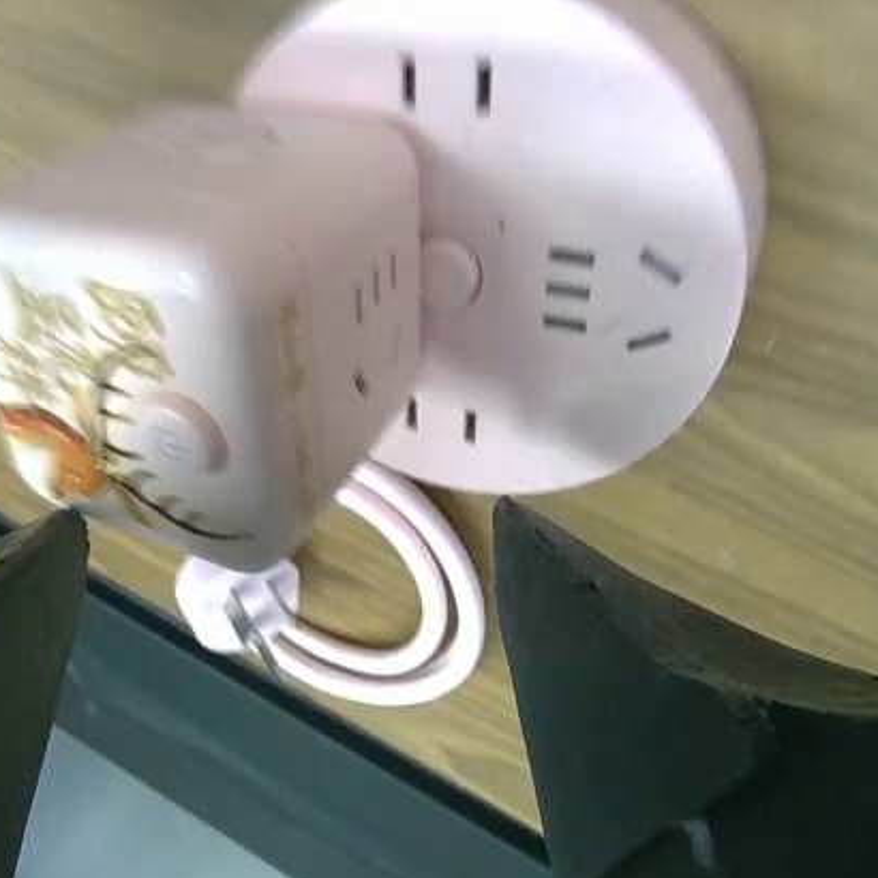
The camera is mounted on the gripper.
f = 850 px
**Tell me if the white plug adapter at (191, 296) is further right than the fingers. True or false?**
false

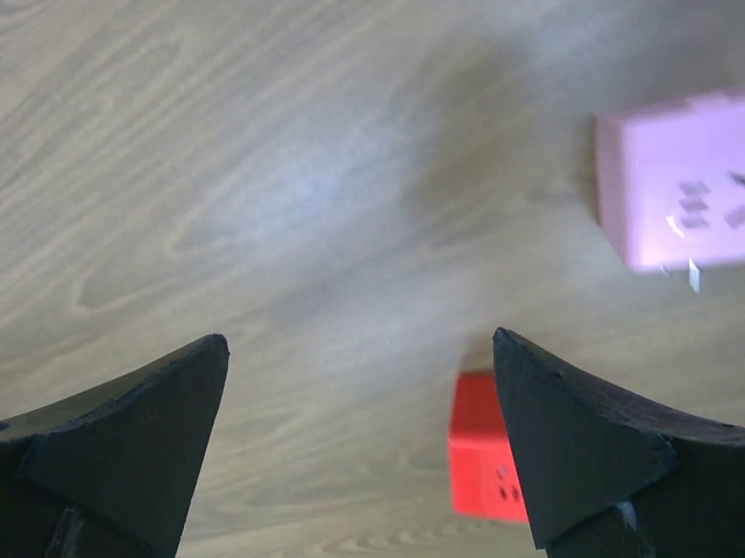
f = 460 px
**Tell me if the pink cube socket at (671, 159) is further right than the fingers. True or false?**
true

